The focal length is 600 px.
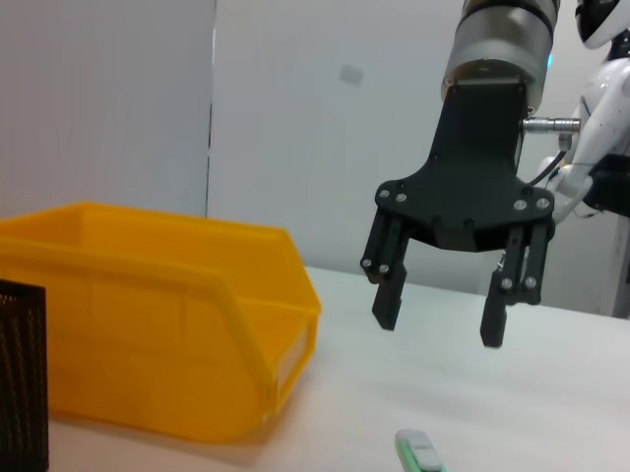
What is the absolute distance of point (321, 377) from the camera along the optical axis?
50.0 cm

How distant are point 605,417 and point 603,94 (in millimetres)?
1617

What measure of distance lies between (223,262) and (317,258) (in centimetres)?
39.2

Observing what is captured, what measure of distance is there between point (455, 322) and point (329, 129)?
32.3cm

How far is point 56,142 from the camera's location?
602 mm

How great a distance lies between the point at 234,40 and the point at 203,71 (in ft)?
0.20

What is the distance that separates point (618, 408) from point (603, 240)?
210.0 cm

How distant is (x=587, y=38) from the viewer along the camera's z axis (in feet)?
6.29

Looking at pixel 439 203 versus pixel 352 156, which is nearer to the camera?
pixel 439 203

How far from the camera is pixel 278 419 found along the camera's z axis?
0.43 m

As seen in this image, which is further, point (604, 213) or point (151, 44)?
point (604, 213)

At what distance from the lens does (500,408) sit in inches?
18.64

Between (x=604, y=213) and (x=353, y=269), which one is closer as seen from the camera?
(x=353, y=269)

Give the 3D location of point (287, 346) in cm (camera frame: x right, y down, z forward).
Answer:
(-1.4, 7.3, 40.5)

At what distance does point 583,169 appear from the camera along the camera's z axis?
181.6 centimetres

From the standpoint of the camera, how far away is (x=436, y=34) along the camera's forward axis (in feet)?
2.54

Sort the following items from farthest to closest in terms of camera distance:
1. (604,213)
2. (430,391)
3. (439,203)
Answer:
(604,213) > (430,391) > (439,203)

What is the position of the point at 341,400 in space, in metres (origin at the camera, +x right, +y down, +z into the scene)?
(0.025, 0.125, 0.464)

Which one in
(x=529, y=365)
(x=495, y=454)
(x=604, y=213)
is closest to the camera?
(x=495, y=454)

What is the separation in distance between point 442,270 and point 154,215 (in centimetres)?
46.3

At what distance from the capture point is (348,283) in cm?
78.1

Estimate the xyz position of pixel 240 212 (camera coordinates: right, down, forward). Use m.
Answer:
(-0.100, -0.038, 0.884)

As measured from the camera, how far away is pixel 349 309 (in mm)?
679
